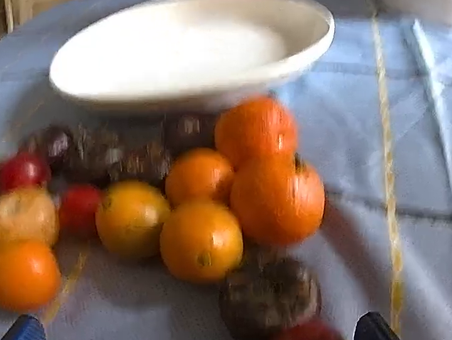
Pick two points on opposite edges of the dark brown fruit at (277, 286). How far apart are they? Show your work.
Physical size ≈ 4.0 cm
Edge pixels: (222, 319), (308, 268)
Size in pixels = √((308 - 222)² + (319 - 268)²) = 100 px
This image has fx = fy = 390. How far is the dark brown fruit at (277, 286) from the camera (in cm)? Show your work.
Depth = focal length × physical size / size in pixels = 390 × 4.0 / 100 = 15.6 cm
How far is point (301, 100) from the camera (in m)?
0.28
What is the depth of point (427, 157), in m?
0.21
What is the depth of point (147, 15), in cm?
40.7
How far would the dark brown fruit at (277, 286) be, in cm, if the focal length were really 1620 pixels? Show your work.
Depth = focal length × physical size / size in pixels = 1620 × 4.0 / 100 = 64.8 cm
